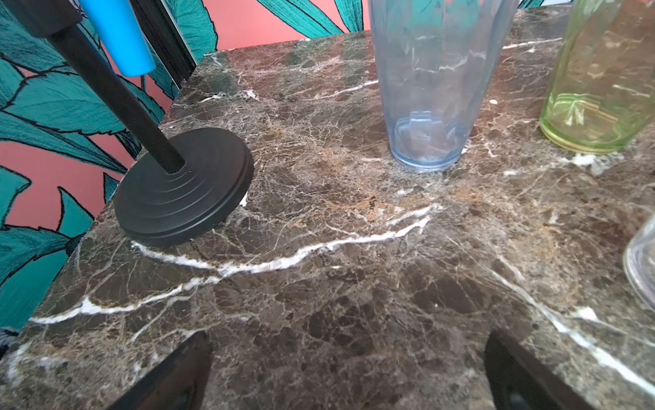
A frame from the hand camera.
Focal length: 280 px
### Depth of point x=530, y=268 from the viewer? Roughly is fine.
16 cm

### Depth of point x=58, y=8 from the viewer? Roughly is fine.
15 cm

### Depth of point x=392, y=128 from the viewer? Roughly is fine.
20 cm

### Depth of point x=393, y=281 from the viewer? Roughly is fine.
17 cm

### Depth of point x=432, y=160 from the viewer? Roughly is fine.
20 cm

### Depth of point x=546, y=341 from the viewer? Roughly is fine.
14 cm

